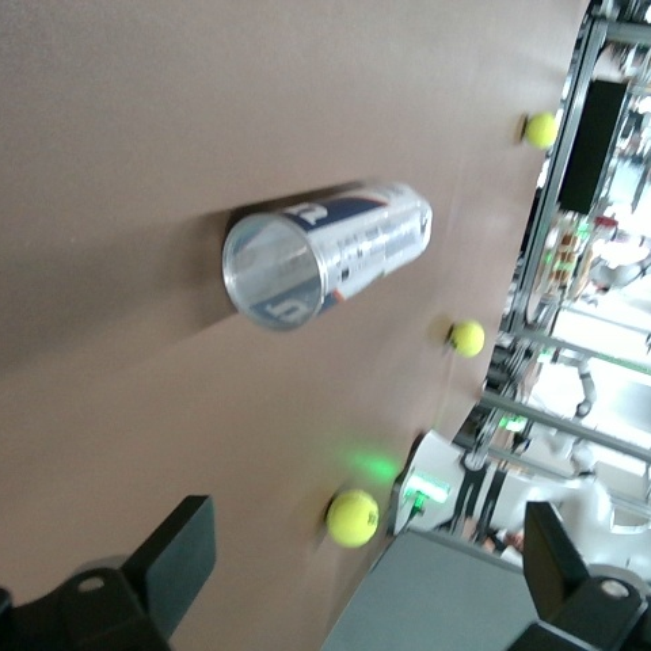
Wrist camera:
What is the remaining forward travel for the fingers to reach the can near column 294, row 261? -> 17.3 centimeters ahead.
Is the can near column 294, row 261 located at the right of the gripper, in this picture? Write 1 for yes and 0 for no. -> 0
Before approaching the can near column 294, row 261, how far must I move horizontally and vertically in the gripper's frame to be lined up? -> You'd move 5.8 centimeters to the left and 9.1 centimeters up.
